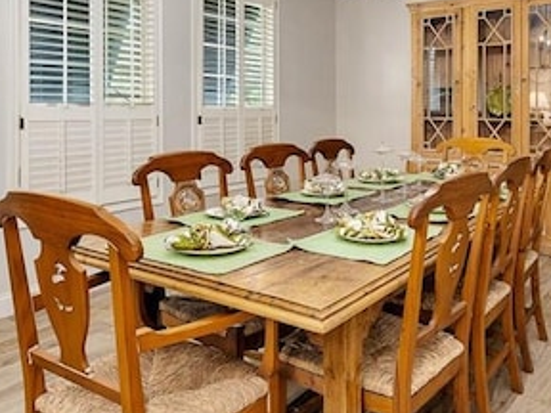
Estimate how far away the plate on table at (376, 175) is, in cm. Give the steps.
Endpoints: (357, 176), (400, 178)
Physical size: about 25.6 cm
Size in pixels = sqrt((400 - 357)^2 + (178 - 176)^2) = 43 px
Focal length: about 570 px
Distance from the camera = focal length * physical size / size in pixels = 570 * 25.6 / 43 = 339.3 cm
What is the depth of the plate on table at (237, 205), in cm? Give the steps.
Endpoints: (207, 208), (268, 212)
Physical size: about 25.7 cm
Size in pixels = sqrt((268 - 207)^2 + (212 - 208)^2) = 61 px
Distance from the camera = focal length * physical size / size in pixels = 570 * 25.7 / 61 = 240.1 cm
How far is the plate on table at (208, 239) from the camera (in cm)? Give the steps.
Endpoints: (166, 239), (250, 239)
Physical size: about 26.3 cm
Size in pixels = 250 - 166 = 84 px
Distance from the camera = focal length * physical size / size in pixels = 570 * 26.3 / 84 = 178.5 cm
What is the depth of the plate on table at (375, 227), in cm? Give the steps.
Endpoints: (335, 227), (406, 227)
Physical size: about 24.5 cm
Size in pixels = 406 - 335 = 71 px
Distance from the camera = focal length * physical size / size in pixels = 570 * 24.5 / 71 = 196.7 cm
